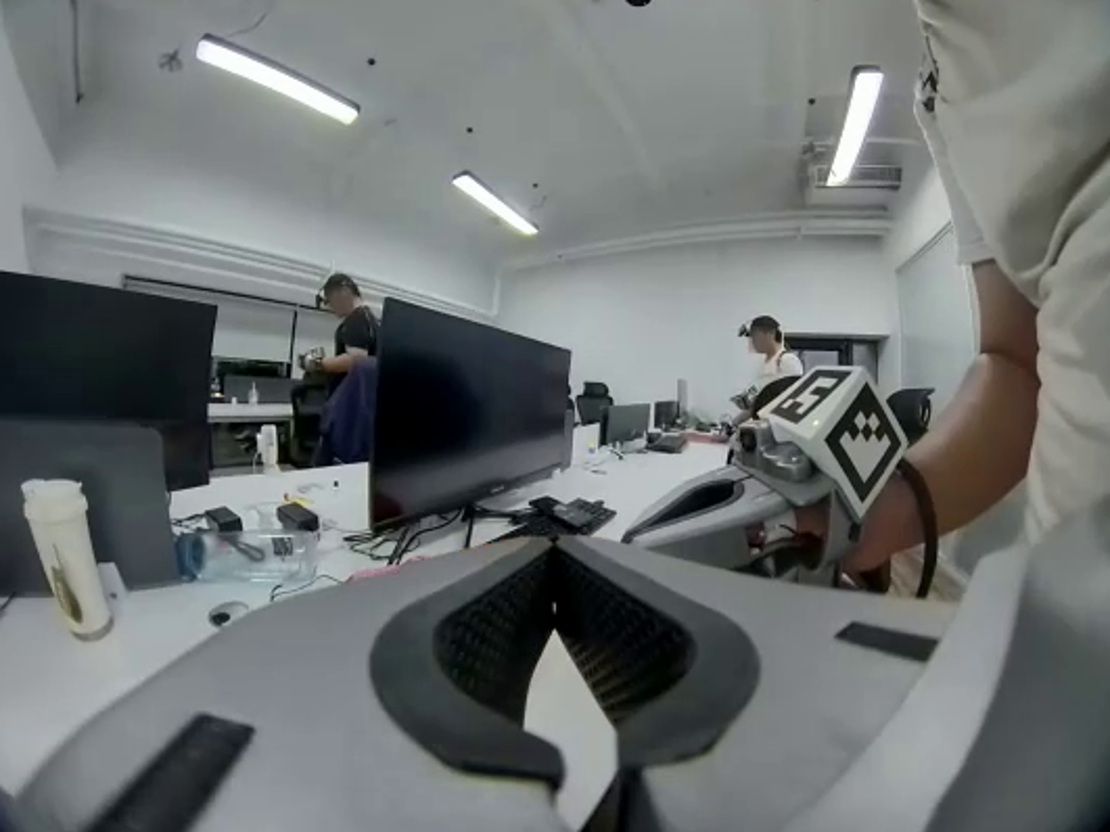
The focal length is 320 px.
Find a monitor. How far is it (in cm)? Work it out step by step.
Position in the image: (473, 419)
Edges: (464, 504), (477, 323)
Span in the image = √((477 − 464)² + (504 − 323)²) = 181 px
Real span ≈ 36.8 cm
Distance = focal length × real span / span in the image = 320 × 36.8 / 181 = 65.1 cm
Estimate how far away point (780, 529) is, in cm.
15.6
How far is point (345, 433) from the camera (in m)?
1.12
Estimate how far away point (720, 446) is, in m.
1.95
